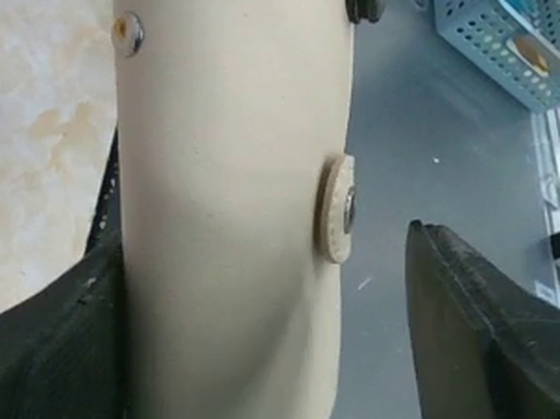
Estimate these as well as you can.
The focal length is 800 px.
For this image, determine the depth of the surface at 207,48. I need it in m. Return JSON. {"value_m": 0.117}
Camera distance of the surface at 163,370, in m? Return JSON. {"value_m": 0.131}
Any idea how far the surface at 359,370 is from the surface at 263,342, in m? Return JSON. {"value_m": 0.444}
